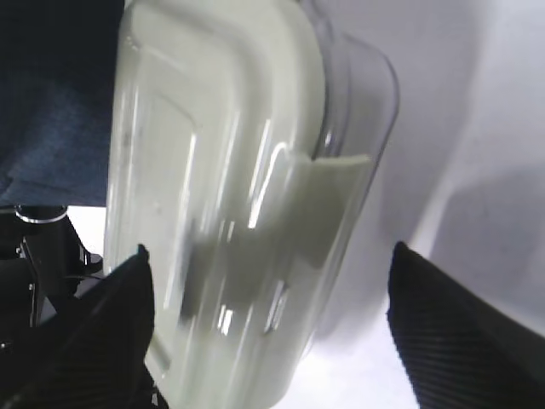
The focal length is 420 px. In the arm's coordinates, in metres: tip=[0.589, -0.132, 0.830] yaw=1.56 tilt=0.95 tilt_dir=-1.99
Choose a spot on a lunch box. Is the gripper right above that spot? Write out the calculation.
Lunch box: pixel (222, 214)
Spot straight below the gripper: (270, 276)
Gap right in the picture: about 0.001 m
Gap up in the picture: about 0.020 m
Picture right, in the arm's axes = (cos(yaw), sin(yaw)) = (cos(1.56), sin(1.56)) = (0.011, 1.000)
Picture up, in the arm's axes = (-sin(yaw), cos(yaw)) = (-1.000, 0.011)
Move = gap right * picture right + gap up * picture up = 0.001 * (0.011, 1.000) + 0.020 * (-1.000, 0.011) = (-0.020, 0.001) m
Goal = tip + move = (0.589, -0.132) + (-0.020, 0.001) = (0.569, -0.131) m
Length of the move = sqrt((-0.020)^2 + 0.001^2) = 0.02002 m
Lined up (within 0.02 m)? 0.02002 >= 0.02, so no
